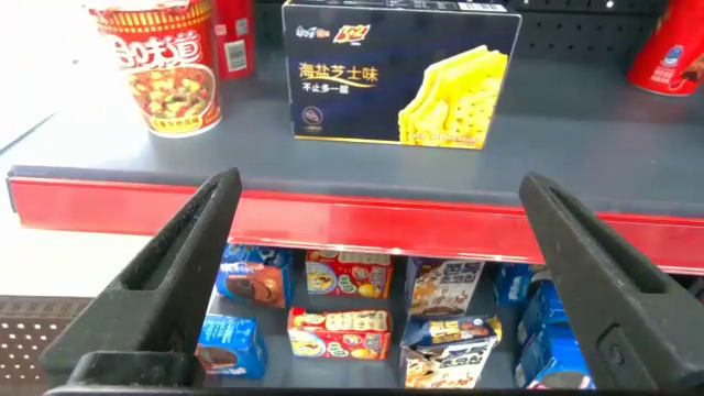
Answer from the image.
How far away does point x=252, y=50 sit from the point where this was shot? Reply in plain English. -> That's 37.7 centimetres.
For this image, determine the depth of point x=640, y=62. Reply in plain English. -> Roughly 38.2 centimetres from the viewpoint.
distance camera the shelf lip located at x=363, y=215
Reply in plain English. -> Around 24.0 centimetres.
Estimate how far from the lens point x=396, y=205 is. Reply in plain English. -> That's 23.5 centimetres.
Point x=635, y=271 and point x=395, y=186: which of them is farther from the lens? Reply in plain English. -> point x=395, y=186
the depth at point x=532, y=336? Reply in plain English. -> About 51.4 centimetres.
